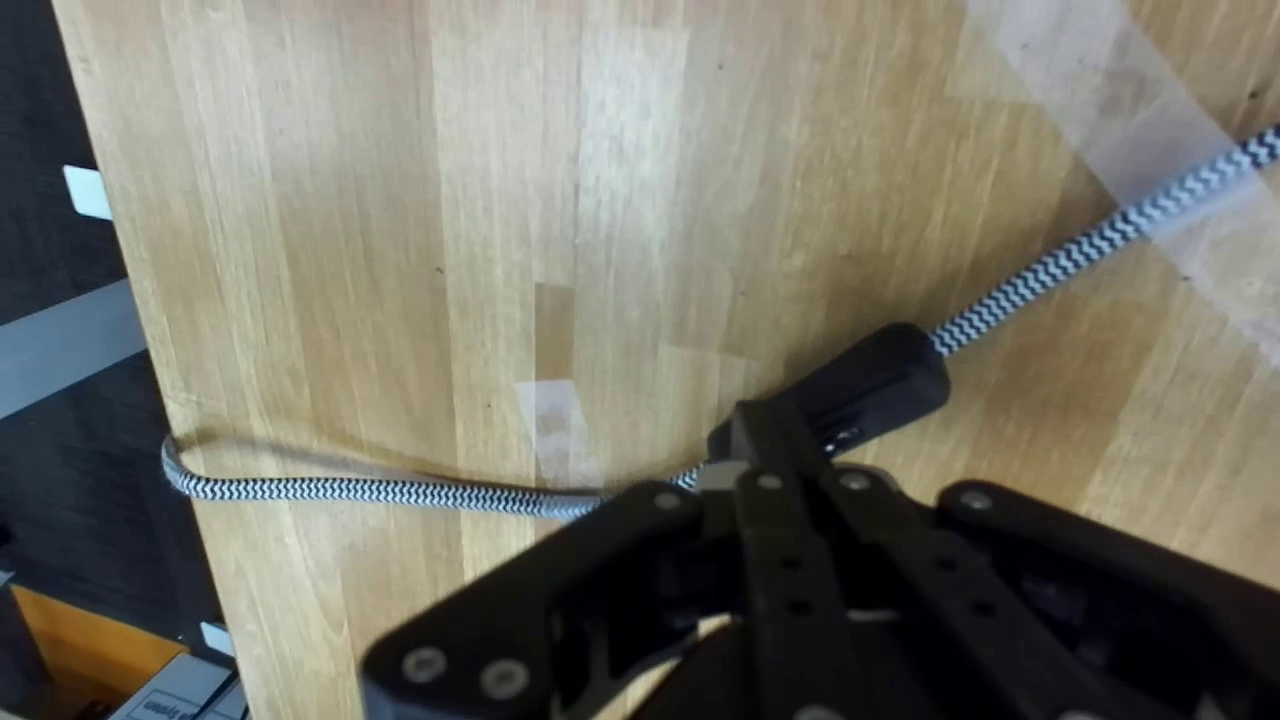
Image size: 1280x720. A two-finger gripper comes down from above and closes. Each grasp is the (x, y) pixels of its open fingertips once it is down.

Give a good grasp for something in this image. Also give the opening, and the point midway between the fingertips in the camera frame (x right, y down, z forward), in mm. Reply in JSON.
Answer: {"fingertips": [[343, 442], [364, 516]], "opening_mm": 29, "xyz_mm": [-91, 37, 234]}

